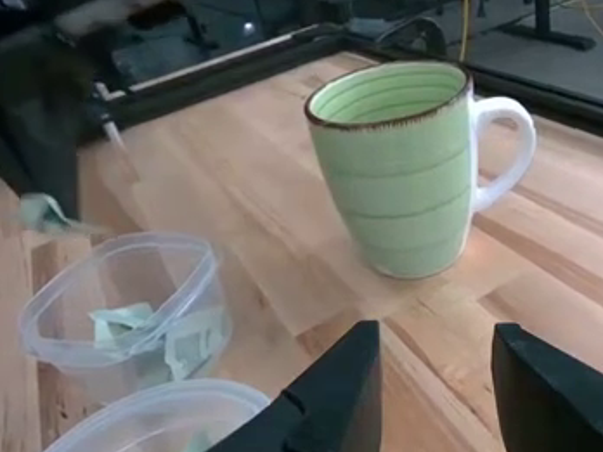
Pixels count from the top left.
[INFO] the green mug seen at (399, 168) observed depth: 0.28 m
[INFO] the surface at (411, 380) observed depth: 0.26 m
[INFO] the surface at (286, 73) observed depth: 0.73 m
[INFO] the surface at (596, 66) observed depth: 2.86 m
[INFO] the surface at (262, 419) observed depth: 0.07 m
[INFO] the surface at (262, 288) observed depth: 0.35 m
